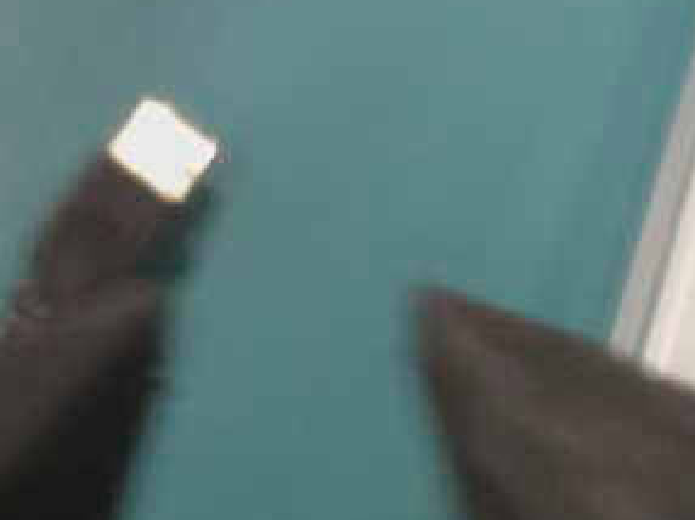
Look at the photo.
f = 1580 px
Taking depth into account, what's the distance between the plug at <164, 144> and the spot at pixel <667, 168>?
8.1 cm
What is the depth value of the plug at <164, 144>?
23.6 cm
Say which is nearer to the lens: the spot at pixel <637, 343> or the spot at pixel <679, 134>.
the spot at pixel <637, 343>
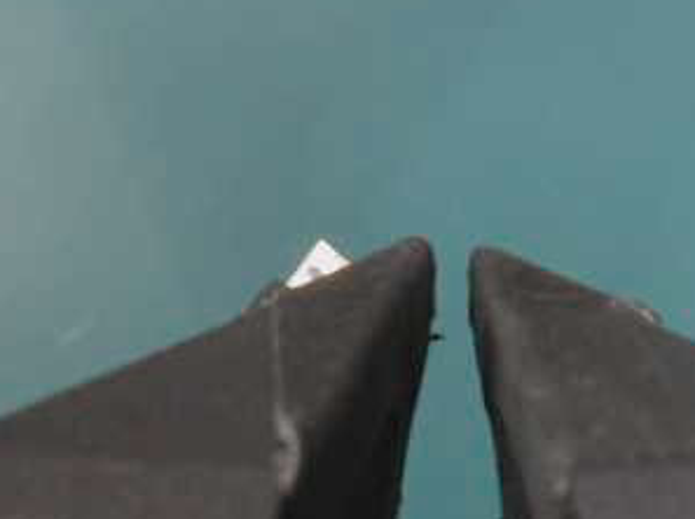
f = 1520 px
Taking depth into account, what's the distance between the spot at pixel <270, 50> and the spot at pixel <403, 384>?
15.2 cm
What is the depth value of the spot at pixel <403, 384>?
13.8 cm
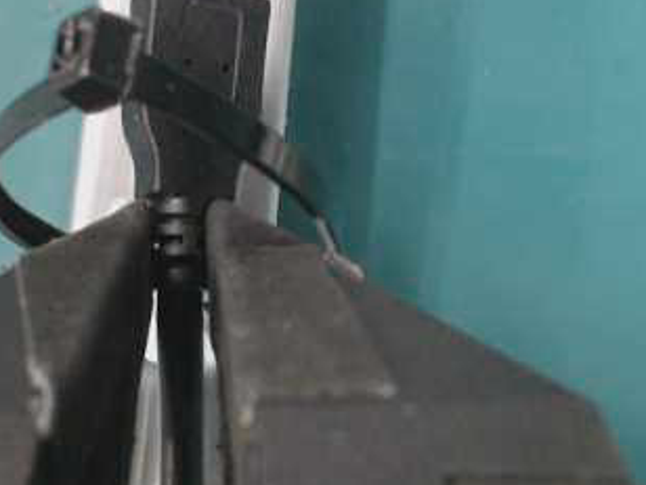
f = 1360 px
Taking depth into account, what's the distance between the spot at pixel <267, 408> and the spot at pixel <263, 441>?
0.5 cm
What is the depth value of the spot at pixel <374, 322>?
10.8 cm
